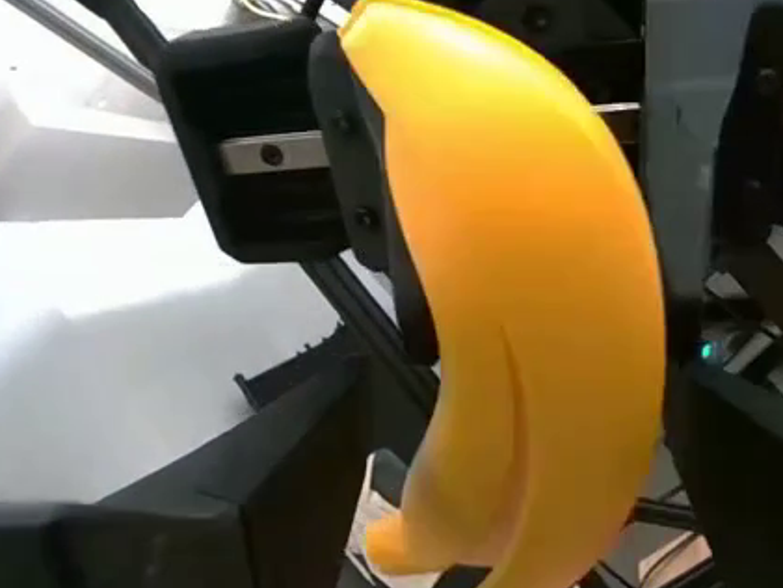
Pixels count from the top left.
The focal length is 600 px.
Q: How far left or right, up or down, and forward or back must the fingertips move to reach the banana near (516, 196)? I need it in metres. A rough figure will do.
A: 0.01 meters left / 0.04 meters up / 0.04 meters back
